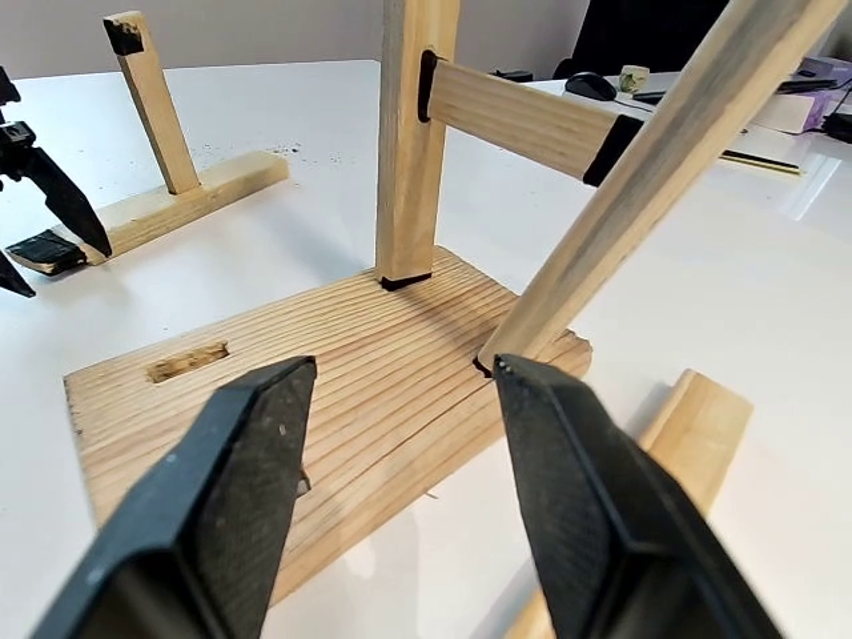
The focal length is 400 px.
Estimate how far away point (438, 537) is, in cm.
16.0
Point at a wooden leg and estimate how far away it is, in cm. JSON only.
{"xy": [418, 25], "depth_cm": 18.3}
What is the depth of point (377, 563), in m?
0.151
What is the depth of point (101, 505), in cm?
13.7
